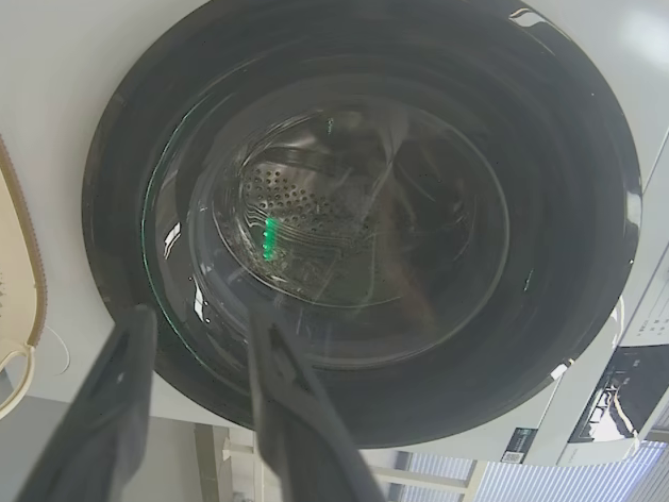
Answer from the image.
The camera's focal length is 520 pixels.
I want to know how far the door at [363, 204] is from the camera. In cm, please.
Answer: 54.8
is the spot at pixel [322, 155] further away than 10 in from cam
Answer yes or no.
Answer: yes
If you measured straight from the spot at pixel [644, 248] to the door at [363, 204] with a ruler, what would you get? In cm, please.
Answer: 23.1
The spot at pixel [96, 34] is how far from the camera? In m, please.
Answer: 0.396
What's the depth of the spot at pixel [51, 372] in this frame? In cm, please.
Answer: 62.9
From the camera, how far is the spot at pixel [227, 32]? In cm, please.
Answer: 36.4
